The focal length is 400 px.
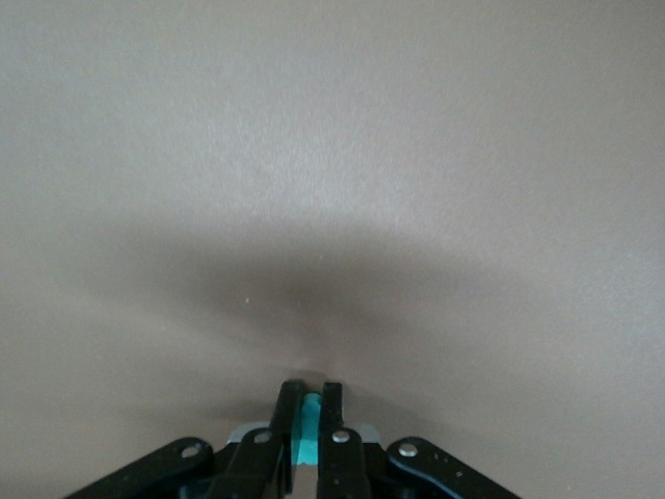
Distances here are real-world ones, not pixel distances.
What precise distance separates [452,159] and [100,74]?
0.449 feet

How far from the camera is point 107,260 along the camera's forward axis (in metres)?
0.154

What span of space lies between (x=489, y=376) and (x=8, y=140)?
0.208 m

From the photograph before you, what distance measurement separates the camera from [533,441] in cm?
16.8

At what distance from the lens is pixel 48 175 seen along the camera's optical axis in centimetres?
15.1

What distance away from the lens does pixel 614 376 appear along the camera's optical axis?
168mm

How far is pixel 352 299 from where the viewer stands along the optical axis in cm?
16.0

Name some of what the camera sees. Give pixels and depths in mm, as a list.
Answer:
- bare desk (333, 156): 155 mm
- teal letter (308, 428): 148 mm

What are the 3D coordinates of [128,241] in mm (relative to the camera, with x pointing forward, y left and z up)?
(154, 80, 5)

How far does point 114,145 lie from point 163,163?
0.063 feet

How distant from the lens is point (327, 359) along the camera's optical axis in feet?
0.529

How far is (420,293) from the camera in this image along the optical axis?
0.161m

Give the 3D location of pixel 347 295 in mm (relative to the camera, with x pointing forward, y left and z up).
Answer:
(159, -5, -17)

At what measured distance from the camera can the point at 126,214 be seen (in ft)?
0.502

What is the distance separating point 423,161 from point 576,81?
0.224 feet
